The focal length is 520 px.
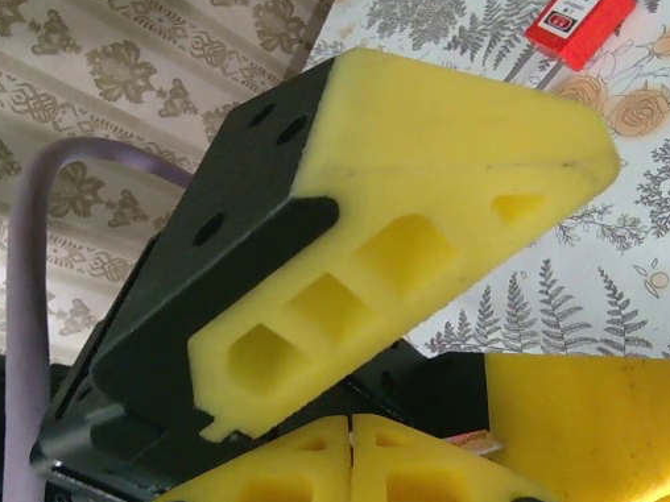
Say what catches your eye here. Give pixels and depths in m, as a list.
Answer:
- red padlock (578, 13): 0.282 m

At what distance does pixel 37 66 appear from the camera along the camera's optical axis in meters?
0.521

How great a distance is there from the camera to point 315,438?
3.23 inches

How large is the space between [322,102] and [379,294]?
25mm

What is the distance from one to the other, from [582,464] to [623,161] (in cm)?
19.6

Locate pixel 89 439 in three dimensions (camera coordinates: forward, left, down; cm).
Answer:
(6.5, 3.1, 2.4)

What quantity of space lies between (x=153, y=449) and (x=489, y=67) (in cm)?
34.8

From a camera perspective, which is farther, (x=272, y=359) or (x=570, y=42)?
(x=570, y=42)

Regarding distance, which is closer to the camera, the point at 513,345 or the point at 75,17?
the point at 513,345

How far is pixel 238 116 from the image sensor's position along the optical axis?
0.303 ft

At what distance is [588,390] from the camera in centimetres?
11.9

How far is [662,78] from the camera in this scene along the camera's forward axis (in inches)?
9.97

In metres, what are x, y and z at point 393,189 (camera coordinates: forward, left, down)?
(0.053, -0.006, -0.006)

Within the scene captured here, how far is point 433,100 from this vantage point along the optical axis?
0.061m

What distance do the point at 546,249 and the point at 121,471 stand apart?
0.250 m

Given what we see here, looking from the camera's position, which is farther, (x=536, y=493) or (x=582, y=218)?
(x=582, y=218)

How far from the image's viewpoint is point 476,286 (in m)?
0.301

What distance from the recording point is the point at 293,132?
6.4 centimetres
